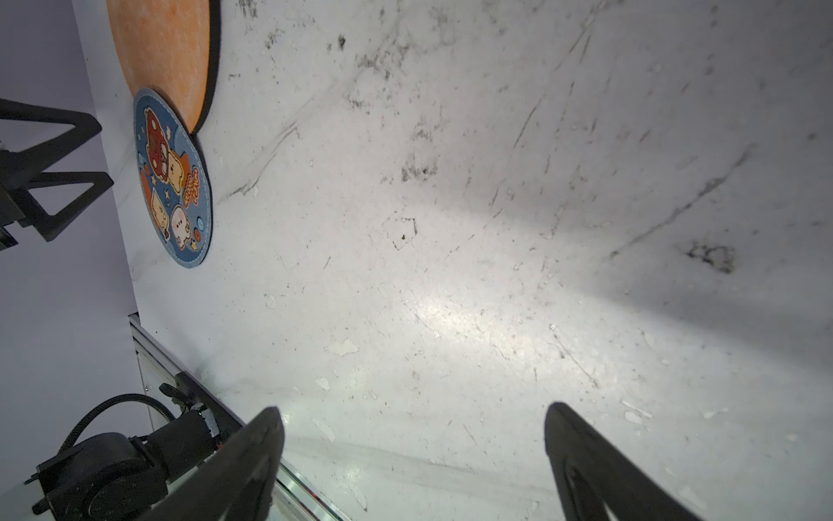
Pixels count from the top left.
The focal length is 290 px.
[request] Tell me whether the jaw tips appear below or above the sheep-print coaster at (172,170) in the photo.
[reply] below
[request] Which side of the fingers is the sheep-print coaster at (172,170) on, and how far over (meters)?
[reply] left 0.266 m
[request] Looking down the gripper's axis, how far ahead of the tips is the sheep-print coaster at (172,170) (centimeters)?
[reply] 26.1 cm
